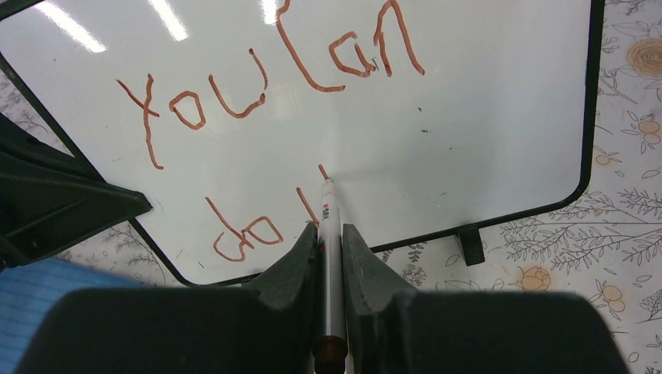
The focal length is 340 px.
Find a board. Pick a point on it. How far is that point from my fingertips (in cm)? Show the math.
Where the fingertips would meet: pixel (332, 232), depth: about 14.9 cm
Board: pixel (484, 117), depth: about 19.0 cm
Forward = object depth - fingertip depth = 19.0 - 14.9 = 4.1 cm
Right of the fingertips: about 8.6 cm
Down from the fingertips: about -6.0 cm
Straight-line distance = sqrt(forward^2 + right^2 + down^2) = sqrt(4.1^2 + 8.6^2 + (-6.0)^2) = 11.3 cm
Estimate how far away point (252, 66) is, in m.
0.178
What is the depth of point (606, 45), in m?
0.283
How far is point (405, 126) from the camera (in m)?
0.194
